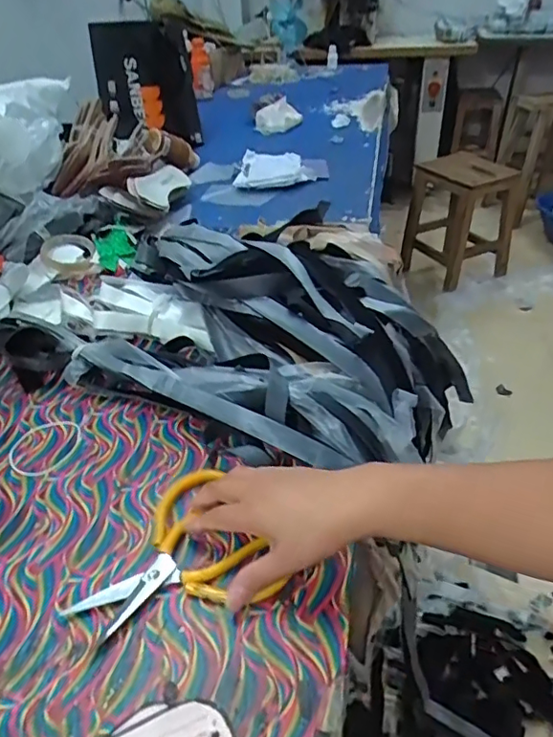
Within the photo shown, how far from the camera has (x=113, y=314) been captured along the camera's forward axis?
74.7 cm

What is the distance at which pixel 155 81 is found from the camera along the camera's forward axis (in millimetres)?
1388

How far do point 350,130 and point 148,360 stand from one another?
117.0 cm

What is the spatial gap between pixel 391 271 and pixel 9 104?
2.454ft

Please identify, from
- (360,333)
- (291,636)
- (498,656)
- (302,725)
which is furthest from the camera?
(498,656)

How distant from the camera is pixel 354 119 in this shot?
62.91 inches

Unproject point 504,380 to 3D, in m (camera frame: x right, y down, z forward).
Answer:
(0.741, 0.039, 1.732)

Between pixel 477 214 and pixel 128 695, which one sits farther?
pixel 477 214

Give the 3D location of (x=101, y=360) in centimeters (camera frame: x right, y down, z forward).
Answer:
(-21.3, -1.0, 64.9)

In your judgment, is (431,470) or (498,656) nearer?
(431,470)

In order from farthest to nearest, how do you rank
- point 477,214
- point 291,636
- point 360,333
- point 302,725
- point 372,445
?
point 477,214, point 360,333, point 372,445, point 291,636, point 302,725

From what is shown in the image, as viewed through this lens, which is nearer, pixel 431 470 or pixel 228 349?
pixel 431 470

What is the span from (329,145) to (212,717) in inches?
54.50

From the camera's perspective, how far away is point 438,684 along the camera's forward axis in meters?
0.97

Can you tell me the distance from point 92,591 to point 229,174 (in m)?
1.10

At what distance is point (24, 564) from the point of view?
18.80 inches

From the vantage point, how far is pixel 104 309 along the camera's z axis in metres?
0.76

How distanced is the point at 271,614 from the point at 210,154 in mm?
1514

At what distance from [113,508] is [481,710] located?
826mm

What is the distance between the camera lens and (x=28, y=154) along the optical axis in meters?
0.95

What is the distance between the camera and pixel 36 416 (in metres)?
0.64

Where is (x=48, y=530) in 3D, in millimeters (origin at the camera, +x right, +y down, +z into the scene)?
(-217, 154, 506)

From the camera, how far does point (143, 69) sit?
53.56 inches
